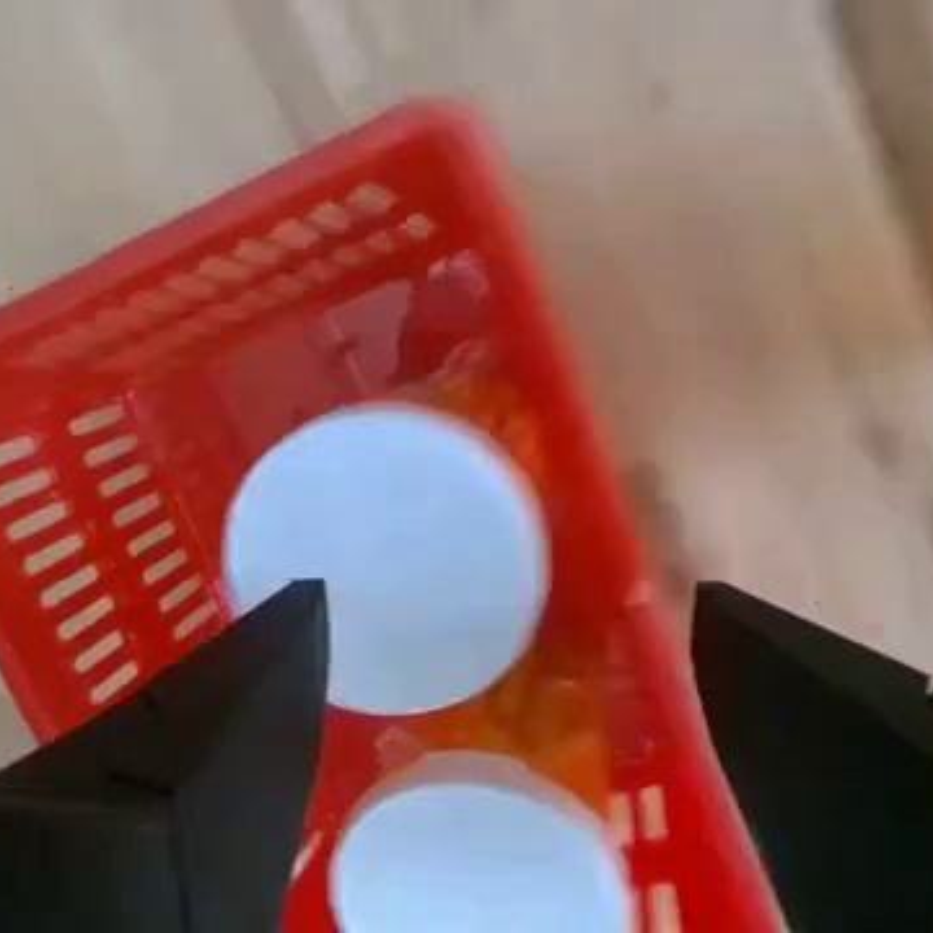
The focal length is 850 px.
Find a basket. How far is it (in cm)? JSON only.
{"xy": [79, 418], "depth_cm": 17.7}
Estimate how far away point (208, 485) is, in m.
0.194
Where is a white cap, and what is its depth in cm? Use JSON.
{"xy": [384, 506], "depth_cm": 11.4}
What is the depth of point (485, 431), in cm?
11.7
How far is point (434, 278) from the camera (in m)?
0.172
